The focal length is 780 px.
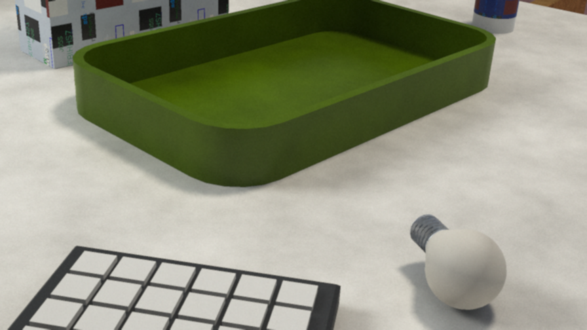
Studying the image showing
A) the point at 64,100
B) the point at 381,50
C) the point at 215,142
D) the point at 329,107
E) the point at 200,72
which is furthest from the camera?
the point at 381,50

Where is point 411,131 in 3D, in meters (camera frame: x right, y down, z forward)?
(0.083, -0.023, 0.550)

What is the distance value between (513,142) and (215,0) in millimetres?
316

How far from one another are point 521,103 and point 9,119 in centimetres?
38.2

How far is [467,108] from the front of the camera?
0.595 m

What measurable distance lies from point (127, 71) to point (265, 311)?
0.314 metres

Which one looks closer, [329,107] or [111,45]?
[329,107]

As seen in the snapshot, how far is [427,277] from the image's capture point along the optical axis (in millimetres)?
363

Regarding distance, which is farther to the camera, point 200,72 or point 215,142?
point 200,72

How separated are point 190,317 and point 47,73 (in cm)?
35.6

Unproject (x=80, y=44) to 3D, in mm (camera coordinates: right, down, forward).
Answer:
(-173, -98, 633)

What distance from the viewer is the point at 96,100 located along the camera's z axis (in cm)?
52.3

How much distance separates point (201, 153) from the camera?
460 millimetres

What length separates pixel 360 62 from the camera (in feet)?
2.193

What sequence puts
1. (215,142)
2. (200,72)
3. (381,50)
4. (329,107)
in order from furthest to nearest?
(381,50)
(200,72)
(329,107)
(215,142)

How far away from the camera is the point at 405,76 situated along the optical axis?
1.772ft

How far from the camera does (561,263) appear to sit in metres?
0.407

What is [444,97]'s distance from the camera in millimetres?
588

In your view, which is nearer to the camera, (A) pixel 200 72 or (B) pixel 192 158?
(B) pixel 192 158

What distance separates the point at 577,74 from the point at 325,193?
32.7 centimetres

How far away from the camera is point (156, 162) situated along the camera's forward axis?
48.9 centimetres

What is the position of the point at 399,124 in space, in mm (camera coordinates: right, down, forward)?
(76, -29, 555)

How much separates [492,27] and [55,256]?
53.1cm
